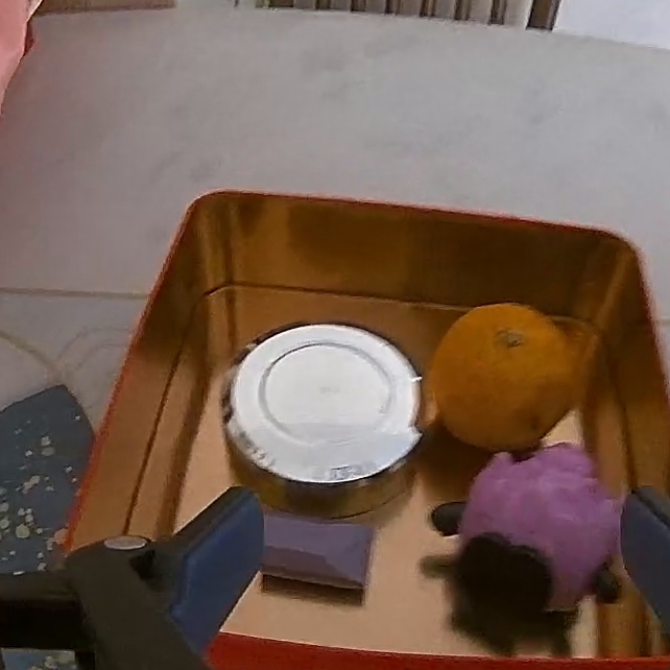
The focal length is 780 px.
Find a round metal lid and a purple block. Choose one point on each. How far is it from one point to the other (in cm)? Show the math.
Round metal lid: at (321, 403), depth ≈ 27.6 cm
Purple block: at (304, 549), depth ≈ 24.1 cm
Gap in the image plane ≈ 4.4 cm
Depth gap = 27.6 - 24.1 = 3.5 cm
Straight-line distance = √(gap in the image plane² + depth gap²) = √(4.4² + 3.5²) = 5.6 cm
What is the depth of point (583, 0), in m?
1.193
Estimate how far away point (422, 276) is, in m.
0.337
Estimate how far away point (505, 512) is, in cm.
23.2
